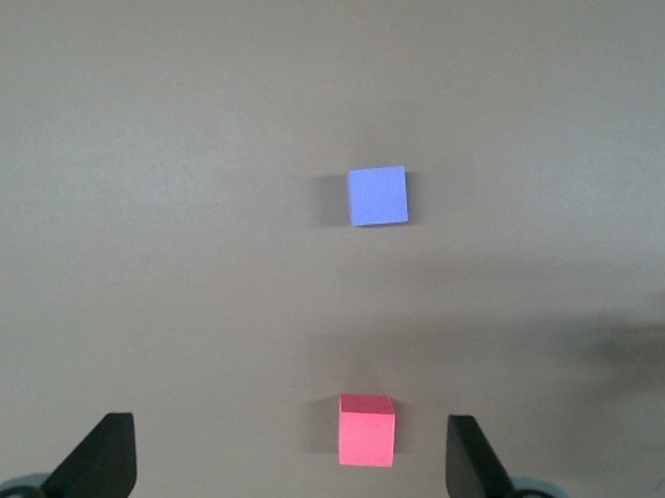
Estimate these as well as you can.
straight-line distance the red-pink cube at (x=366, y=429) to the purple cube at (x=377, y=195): 263 mm
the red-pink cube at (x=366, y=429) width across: 63 mm
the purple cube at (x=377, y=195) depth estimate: 578 mm
